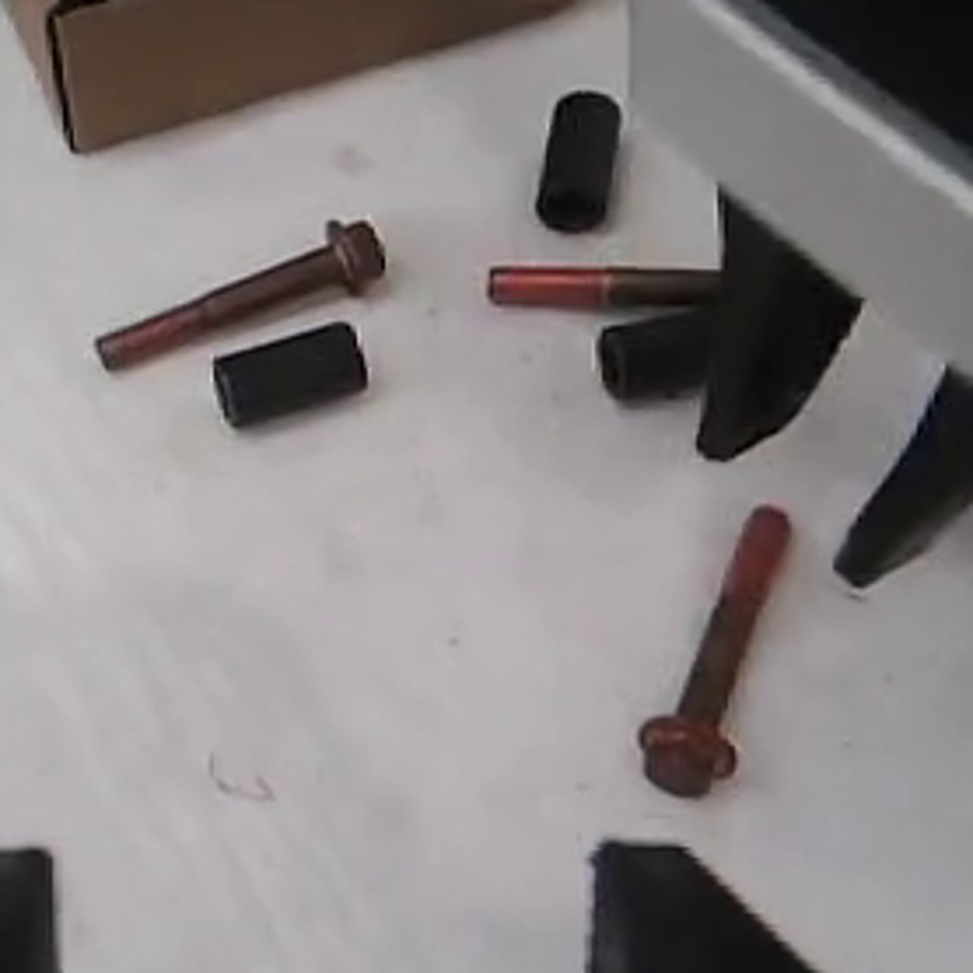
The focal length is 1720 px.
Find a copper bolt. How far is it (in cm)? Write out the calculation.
Position in the image: (351, 260)
Endpoints: (121, 369), (380, 240)
Size in the image = √((380 - 121)² + (369 - 240)²) = 289 px
Physical size ≈ 7.0 cm
Depth = focal length × physical size / size in the image = 1720 × 7.0 / 289 = 41.7 cm
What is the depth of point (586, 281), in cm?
41.5
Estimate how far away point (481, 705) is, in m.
0.366
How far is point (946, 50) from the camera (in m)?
0.162
